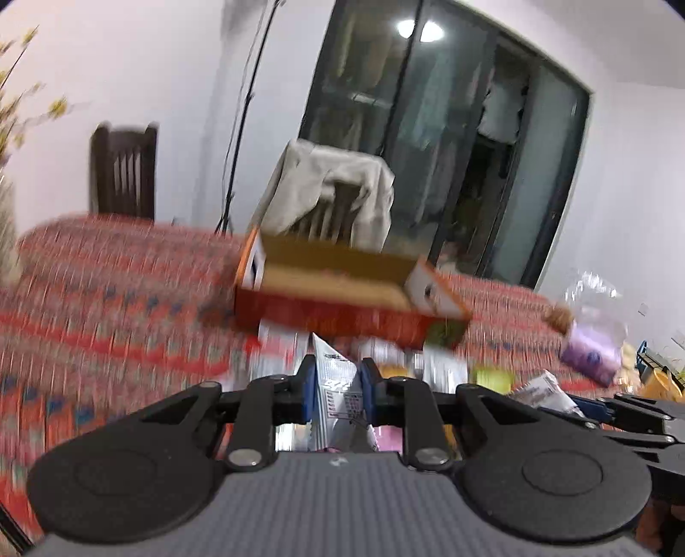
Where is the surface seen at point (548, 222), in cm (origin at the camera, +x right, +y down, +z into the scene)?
(180.0, -54.4, 230.6)

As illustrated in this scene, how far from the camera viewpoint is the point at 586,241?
212.4 cm

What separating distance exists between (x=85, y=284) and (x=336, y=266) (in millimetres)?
439

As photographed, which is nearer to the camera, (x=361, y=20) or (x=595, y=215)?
(x=361, y=20)

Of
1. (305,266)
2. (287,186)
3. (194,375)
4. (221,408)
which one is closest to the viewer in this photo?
(221,408)

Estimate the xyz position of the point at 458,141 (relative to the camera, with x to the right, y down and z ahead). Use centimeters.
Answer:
(94.4, -114.5, 224.1)

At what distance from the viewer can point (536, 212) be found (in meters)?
2.292

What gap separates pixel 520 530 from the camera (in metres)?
0.033

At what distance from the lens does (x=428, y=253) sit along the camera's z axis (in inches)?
95.49

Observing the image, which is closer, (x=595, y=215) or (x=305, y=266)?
(x=305, y=266)

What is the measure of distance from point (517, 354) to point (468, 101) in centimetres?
237.1

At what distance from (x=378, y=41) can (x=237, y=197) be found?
1.485 metres

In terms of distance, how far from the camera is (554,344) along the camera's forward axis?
1.845 feet

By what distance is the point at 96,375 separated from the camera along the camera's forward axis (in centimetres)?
24.1

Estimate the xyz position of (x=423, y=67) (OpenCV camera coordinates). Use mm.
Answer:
(646, -1696, 2008)

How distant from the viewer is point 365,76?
1926 mm

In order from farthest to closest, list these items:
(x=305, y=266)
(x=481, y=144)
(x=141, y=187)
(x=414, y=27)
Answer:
(x=481, y=144)
(x=414, y=27)
(x=141, y=187)
(x=305, y=266)

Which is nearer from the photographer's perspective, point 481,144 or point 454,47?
point 454,47

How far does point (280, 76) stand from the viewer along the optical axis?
156.8cm

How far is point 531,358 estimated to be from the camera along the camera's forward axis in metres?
0.487

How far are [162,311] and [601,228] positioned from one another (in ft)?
9.744

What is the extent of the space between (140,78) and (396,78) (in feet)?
5.828

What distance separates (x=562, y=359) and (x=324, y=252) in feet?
1.681
